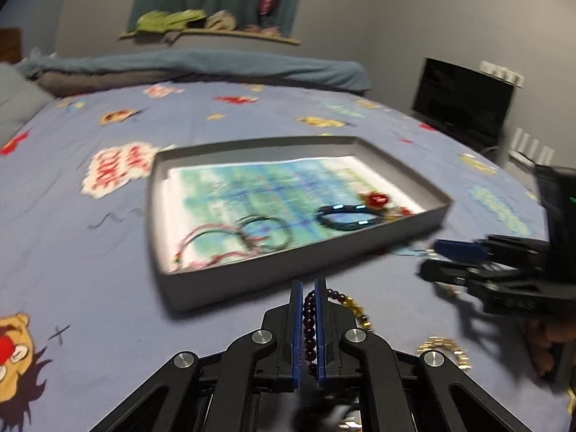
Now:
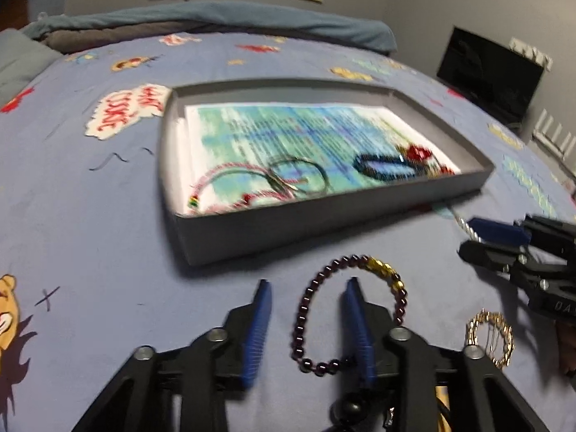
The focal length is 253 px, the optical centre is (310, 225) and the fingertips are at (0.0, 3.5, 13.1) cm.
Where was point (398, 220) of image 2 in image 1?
[354, 263]
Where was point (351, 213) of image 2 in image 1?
[311, 262]
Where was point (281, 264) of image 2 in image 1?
[249, 306]
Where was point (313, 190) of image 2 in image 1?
[277, 245]
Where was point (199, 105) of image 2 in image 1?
[181, 167]
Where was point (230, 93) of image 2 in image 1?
[208, 155]
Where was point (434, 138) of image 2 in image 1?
[397, 181]
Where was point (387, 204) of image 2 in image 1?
[345, 251]
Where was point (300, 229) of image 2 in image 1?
[263, 279]
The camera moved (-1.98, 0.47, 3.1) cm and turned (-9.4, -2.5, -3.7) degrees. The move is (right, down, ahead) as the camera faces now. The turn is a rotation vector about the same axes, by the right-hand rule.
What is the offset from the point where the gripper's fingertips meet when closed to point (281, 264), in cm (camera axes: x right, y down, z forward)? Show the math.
Same point in image 1: (249, 306)
Lens distortion: too large to triangulate
Depth by eye ≈ 13.0 cm
Right of the camera = (x − centre x) × depth / focal length = (281 − 310) × 13.0 / 253 = -1.5 cm
Down from the camera = (y − centre y) × depth / focal length = (264 − 225) × 13.0 / 253 = 2.0 cm
Offset = (right, down, depth) − fingertips = (-1.5, 2.0, 13.0) − (0.0, 3.5, 13.1) = (-1.5, -1.5, -0.1) cm
Would the fingertips close on that exact spot? maybe
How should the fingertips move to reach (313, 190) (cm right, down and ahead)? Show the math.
Same point in image 1: (277, 245)
Lens distortion: small
Corrected for the turn = (277, 245) rotated by (9.4, 2.5, 3.7) degrees = (288, 202)
Disparity in x = 288 − 313 = -25 px
Pixels from centre = 288 − 310 = -22 px
Depth = (focal length × move right − pixels from centre × move ahead) / disparity = (253 × (-1.98) − (-22) × 3.1) / (-25) = (-500.94 − (-68.2)) / (-25) = -432.74 / (-25) = 17.3 cm
Right of the camera = (x − centre x) × depth / focal length = (313 − 310) × 17.3 / 253 = 0.2 cm
Down from the camera = (y − centre y) × depth / focal length = (190 − 225) × 17.3 / 253 = -2.4 cm
Offset = (right, down, depth) − fingertips = (0.2, -2.4, 17.3) − (0.0, 3.5, 13.1) = (0.2, -5.9, 4.2) cm
Would the fingertips close on that exact spot? no
